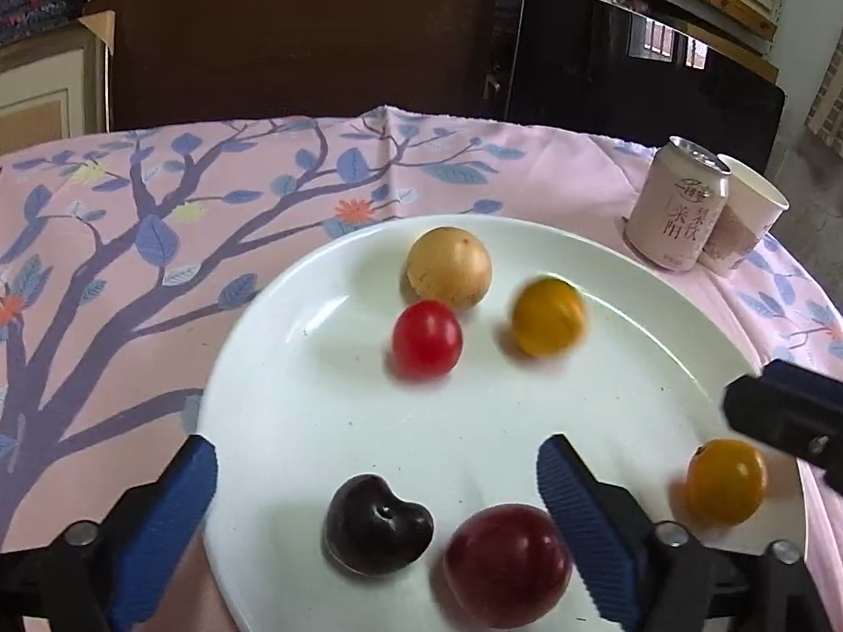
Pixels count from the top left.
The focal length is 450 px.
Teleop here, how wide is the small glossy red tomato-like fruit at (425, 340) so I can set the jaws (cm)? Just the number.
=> 3
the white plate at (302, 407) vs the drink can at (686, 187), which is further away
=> drink can
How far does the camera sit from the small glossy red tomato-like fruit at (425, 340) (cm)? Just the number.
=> 18
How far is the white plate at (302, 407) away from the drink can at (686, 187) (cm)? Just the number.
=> 28
